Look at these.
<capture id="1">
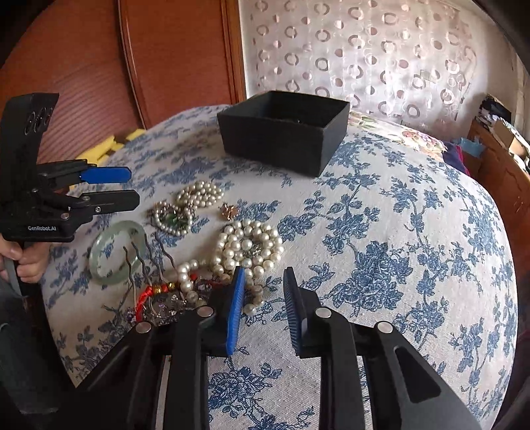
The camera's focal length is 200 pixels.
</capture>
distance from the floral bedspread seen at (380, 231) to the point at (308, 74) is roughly 84.3 inches
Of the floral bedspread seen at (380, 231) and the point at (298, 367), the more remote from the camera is the floral bedspread seen at (380, 231).
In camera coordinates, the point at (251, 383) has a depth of 3.6 inches.
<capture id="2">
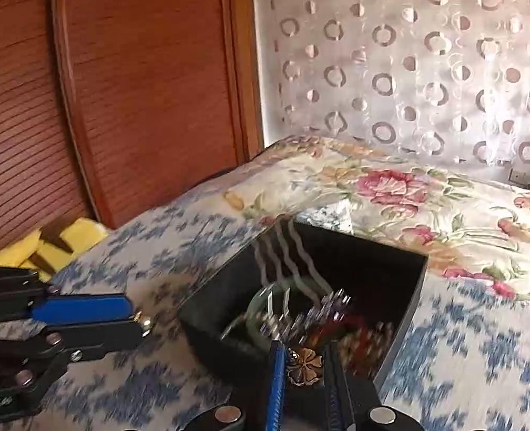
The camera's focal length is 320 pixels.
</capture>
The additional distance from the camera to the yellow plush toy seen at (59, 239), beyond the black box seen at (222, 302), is 14.3 inches.
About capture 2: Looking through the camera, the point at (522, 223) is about 31.9 inches away.
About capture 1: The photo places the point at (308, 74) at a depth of 64.1 inches.
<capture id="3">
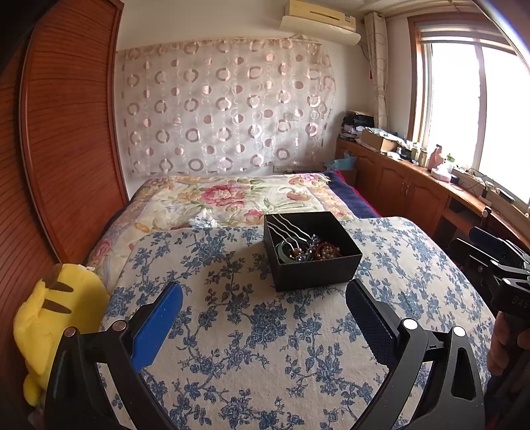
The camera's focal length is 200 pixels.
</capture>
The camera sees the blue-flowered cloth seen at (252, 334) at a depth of 8.9 inches.
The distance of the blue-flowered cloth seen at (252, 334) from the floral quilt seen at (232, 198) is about 39.8 inches.
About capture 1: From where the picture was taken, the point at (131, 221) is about 7.2 inches away.
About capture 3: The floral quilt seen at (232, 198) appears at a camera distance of 46.4 inches.
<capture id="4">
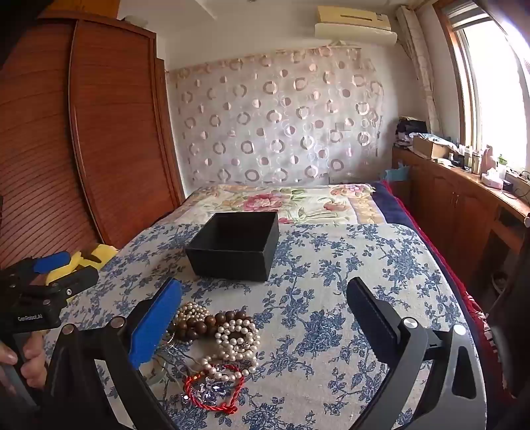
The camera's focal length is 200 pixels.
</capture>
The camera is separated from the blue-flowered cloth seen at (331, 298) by 9.9 inches.
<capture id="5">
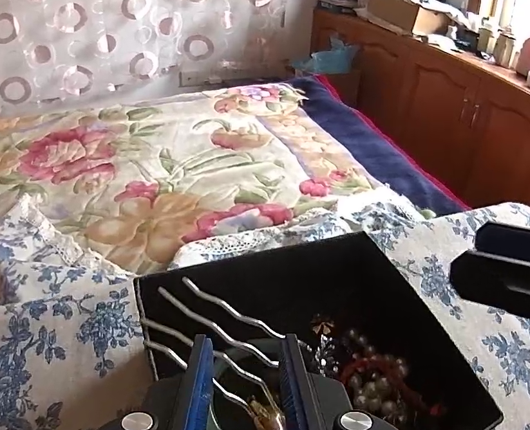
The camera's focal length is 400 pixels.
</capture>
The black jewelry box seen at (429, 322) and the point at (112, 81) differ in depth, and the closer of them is the black jewelry box seen at (429, 322).
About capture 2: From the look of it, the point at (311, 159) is 51.0 inches from the camera.
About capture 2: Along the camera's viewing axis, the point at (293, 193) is 42.4 inches out.
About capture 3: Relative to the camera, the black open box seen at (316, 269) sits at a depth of 10.5 inches.
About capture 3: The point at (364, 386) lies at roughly 6.2 inches from the camera.
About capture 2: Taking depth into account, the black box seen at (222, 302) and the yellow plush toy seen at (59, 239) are 21.6 inches apart.
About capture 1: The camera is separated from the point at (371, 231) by 6.1 inches.
